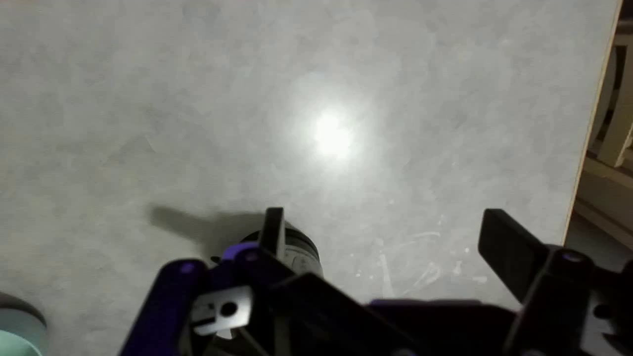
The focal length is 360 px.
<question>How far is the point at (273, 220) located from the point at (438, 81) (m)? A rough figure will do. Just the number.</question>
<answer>0.48</answer>
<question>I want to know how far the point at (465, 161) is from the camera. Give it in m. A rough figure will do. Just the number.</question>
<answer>0.62</answer>
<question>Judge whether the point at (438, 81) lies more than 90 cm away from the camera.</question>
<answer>no</answer>
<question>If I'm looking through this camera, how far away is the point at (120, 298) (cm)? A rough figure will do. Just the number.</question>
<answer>65</answer>
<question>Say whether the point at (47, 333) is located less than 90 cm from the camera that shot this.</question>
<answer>yes</answer>
